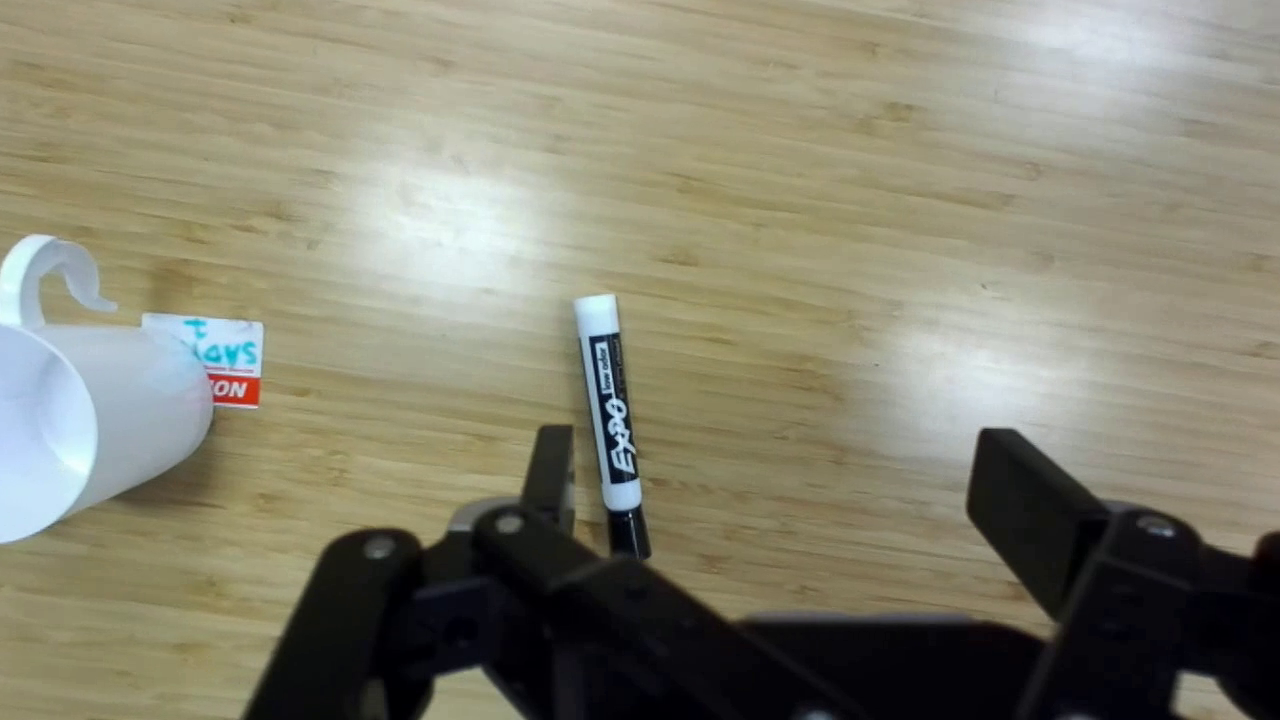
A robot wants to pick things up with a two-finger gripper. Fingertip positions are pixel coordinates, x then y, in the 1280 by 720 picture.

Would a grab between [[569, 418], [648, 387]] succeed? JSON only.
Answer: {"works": true}

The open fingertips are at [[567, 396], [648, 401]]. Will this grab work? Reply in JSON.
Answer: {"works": true}

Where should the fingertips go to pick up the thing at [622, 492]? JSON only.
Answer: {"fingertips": [[567, 424], [654, 411]]}

